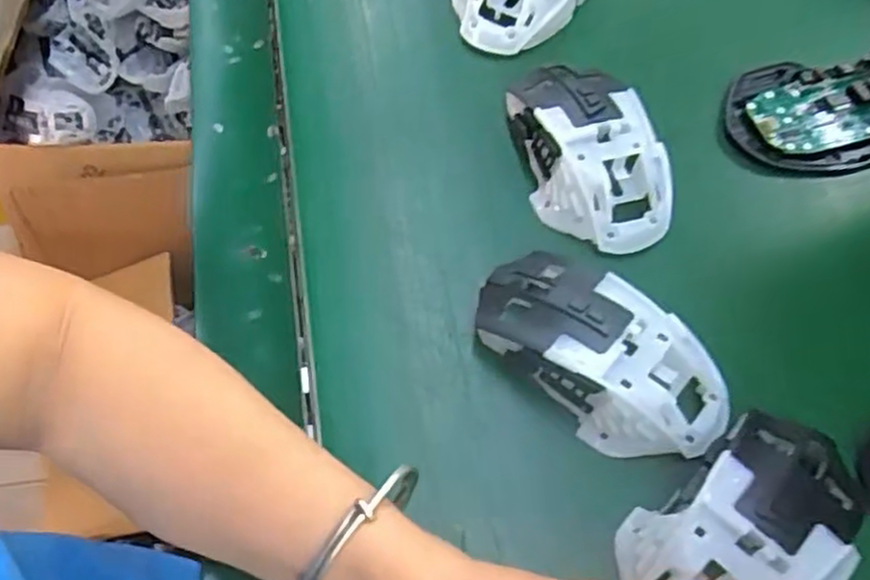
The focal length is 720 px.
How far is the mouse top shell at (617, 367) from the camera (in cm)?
32.2
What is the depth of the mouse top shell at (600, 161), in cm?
37.0
